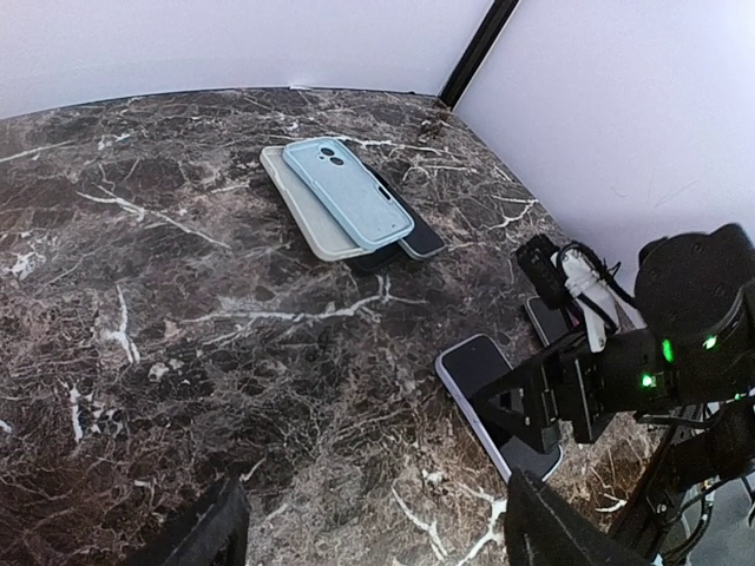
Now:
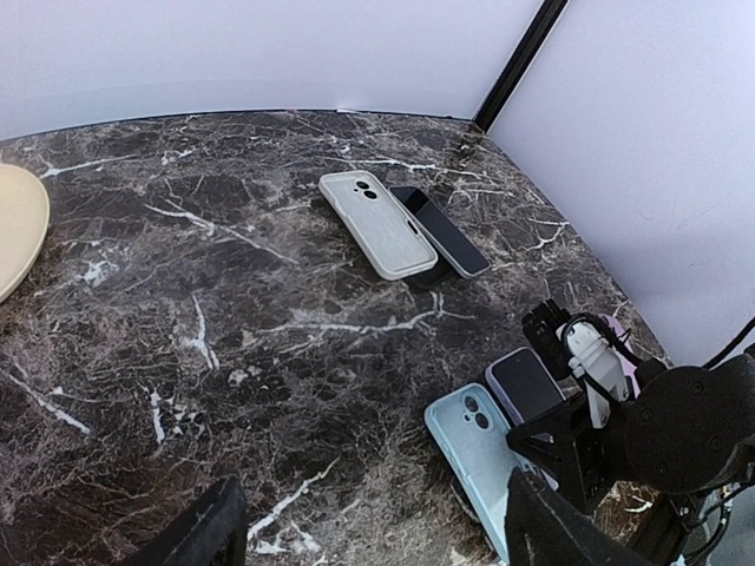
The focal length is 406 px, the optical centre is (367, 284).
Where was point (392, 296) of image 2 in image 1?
[331, 280]
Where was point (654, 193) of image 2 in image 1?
[629, 169]
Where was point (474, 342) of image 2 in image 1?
[424, 329]
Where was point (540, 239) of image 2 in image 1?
[505, 218]
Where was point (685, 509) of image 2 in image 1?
[663, 507]
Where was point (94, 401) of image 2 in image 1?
[16, 398]
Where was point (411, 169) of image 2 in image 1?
[363, 145]
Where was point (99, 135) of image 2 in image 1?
[39, 122]
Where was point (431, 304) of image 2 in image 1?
[376, 288]
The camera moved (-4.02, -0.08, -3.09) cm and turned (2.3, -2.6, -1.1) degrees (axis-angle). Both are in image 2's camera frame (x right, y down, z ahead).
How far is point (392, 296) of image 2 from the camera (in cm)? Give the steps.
In image 1: (331, 280)
Lens distortion: small
Without the rotation = (331, 280) rotated by (-2.3, 2.6, 1.1) degrees = (349, 296)
Shift in x = 349 − 392 = -43 px
Pixels from centre = 349 − 367 = -18 px
Depth = (focal length × move right − pixels from centre × move ahead) ÷ shift = (406 × (-4.02) − (-18) × (-3.09)) ÷ (-43) = (-1632.12 − 55.62) ÷ (-43) = -1687.74 ÷ (-43) = 39.2 cm
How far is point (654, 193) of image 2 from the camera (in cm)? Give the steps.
In image 1: (629, 169)
Lens distortion: too large to triangulate
Estimated depth ≈ 57.1 cm
